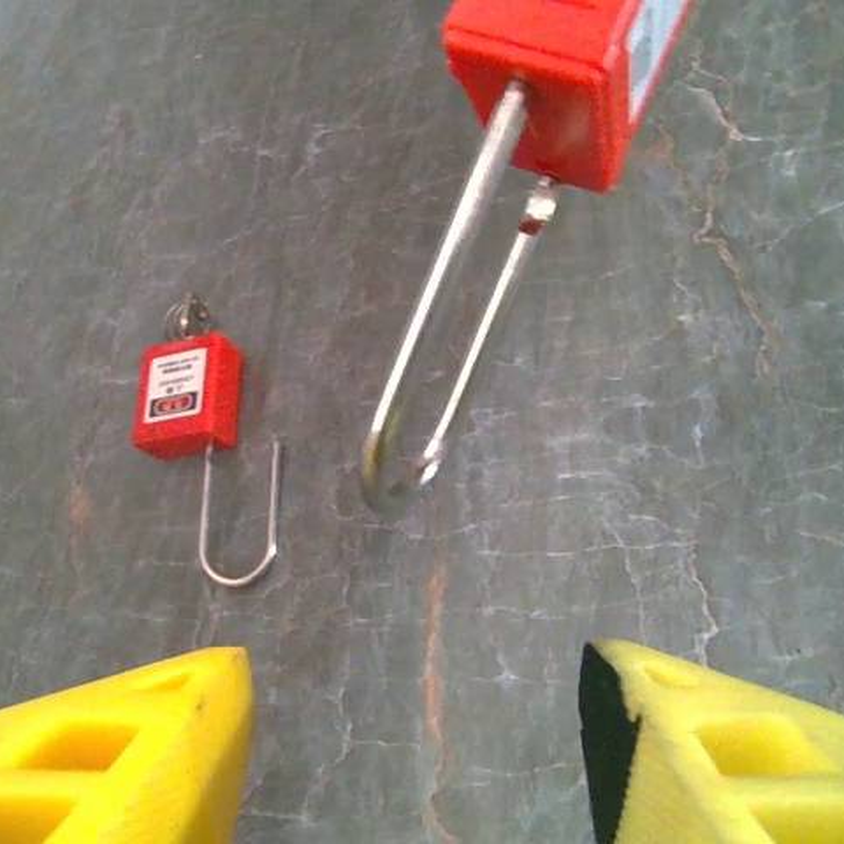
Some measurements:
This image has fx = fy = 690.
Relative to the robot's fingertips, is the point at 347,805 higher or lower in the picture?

lower

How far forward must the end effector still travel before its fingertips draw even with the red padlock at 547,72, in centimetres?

1.9 centimetres

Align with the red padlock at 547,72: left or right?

right

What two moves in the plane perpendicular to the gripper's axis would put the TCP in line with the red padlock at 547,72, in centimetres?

1.6 centimetres to the right and 7.4 centimetres up

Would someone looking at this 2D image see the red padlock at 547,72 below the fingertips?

no

